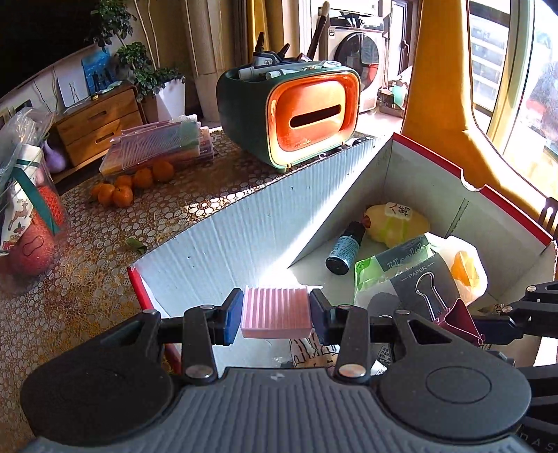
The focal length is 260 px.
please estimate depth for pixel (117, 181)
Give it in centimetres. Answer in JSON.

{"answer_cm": 36.5}

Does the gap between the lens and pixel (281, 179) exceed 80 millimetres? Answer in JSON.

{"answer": true}

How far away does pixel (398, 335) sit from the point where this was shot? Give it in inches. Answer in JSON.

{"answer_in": 3.0}

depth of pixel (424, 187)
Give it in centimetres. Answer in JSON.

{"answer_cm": 24.6}

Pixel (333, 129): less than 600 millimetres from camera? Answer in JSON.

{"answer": true}

